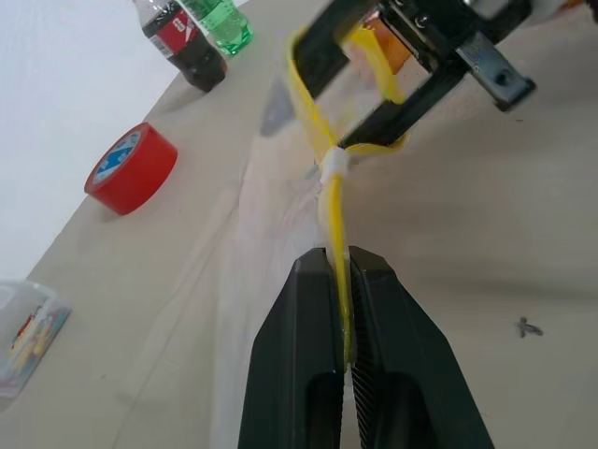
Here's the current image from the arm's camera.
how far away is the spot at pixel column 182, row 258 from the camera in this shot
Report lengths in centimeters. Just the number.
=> 30.5
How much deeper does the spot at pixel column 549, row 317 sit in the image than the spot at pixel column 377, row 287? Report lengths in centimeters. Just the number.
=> 5.1
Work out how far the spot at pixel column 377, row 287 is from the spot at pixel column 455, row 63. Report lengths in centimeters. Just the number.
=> 11.8
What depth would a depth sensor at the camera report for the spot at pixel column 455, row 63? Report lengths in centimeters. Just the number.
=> 14.8
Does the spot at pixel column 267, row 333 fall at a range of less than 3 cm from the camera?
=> No.
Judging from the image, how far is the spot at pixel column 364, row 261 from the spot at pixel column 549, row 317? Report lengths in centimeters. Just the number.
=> 8.6
